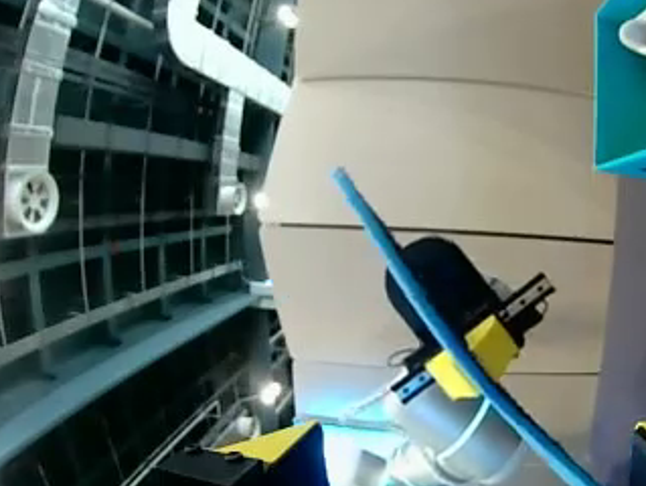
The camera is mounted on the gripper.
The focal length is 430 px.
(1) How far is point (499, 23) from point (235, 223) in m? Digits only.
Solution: 5.45
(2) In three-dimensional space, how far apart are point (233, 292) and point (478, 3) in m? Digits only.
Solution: 5.54
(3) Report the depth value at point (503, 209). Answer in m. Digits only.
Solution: 1.54
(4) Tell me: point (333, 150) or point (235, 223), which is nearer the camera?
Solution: point (333, 150)
